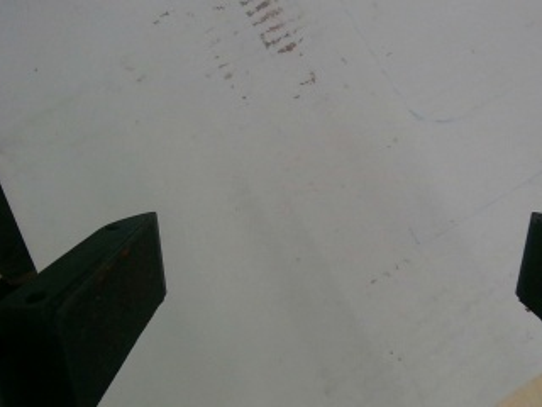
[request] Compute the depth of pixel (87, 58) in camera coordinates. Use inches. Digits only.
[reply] 11.9
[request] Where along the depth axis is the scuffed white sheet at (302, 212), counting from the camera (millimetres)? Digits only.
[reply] 275
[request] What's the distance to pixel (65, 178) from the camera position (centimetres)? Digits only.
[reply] 28.4
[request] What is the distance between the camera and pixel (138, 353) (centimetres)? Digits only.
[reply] 25.9
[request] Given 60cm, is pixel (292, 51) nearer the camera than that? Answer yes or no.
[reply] Yes
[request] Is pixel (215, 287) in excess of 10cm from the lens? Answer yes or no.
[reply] Yes
